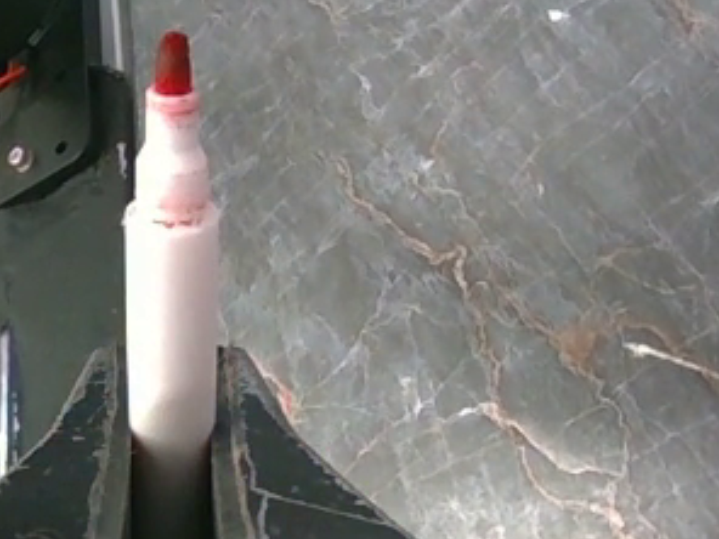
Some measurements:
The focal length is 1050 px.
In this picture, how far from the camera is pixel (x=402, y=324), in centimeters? Somewhere near 30.9 cm.
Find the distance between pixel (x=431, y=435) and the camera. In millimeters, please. 290 mm.
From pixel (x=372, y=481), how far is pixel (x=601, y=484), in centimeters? Best guess: 6.2 cm.
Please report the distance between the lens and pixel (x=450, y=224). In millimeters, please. It's about 315 mm away.
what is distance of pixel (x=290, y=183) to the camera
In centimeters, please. Roughly 35.4 cm from the viewpoint.
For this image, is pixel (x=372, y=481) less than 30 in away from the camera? Yep.
